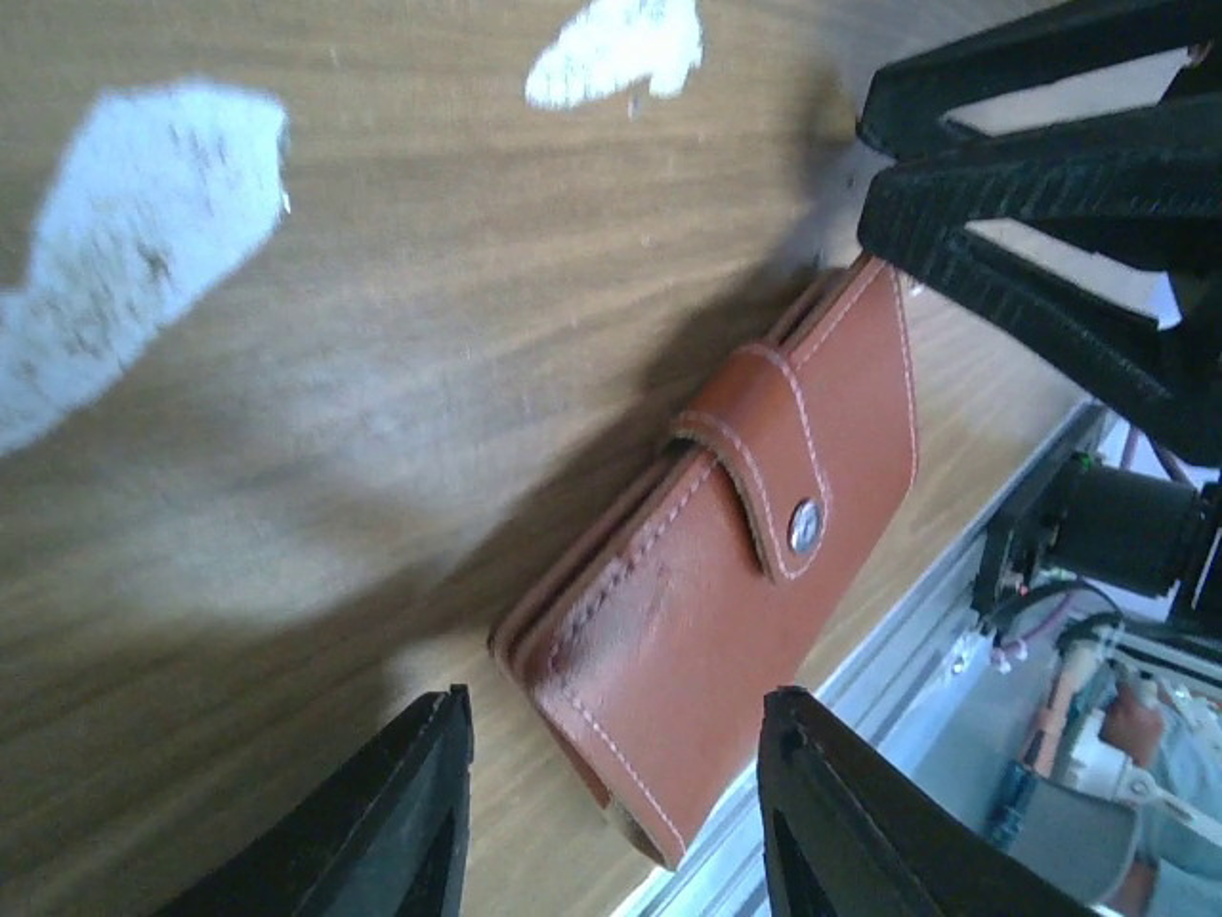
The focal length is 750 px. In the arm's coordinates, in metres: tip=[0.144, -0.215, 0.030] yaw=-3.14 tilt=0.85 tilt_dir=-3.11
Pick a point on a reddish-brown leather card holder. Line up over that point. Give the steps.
Reddish-brown leather card holder: pixel (697, 593)
Where the gripper would land: (559, 700)
Gap right in the picture ~ 0.030 m
Gap up in the picture ~ 0.003 m
Picture right, in the arm's axes = (cos(yaw), sin(yaw)) = (cos(-3.14), sin(-3.14)) = (-1.000, -0.002)
Picture up, in the arm's axes = (-sin(yaw), cos(yaw)) = (0.002, -1.000)
Move = gap right * picture right + gap up * picture up = 0.030 * (-1.000, -0.002) + 0.003 * (0.002, -1.000) = (-0.030, -0.003) m
New position = tip + move = (0.144, -0.215) + (-0.030, -0.003) = (0.114, -0.218) m
Length of the move = sqrt((-0.030)**2 + (-0.003)**2) = 0.030 m
Lined up already (within 0.02 m)? 0.030 >= 0.02, so no
